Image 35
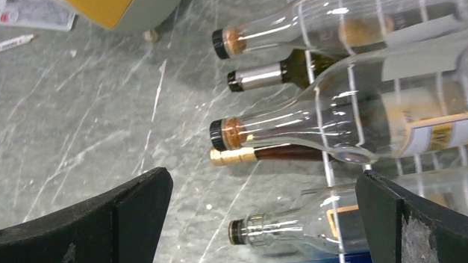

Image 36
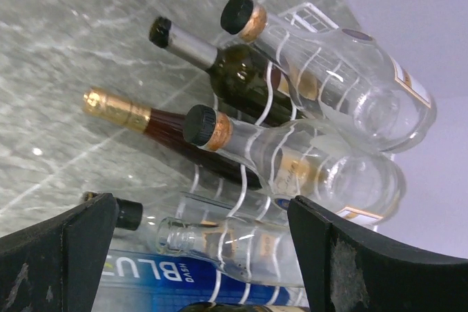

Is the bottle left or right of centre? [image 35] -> right
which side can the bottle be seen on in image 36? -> left
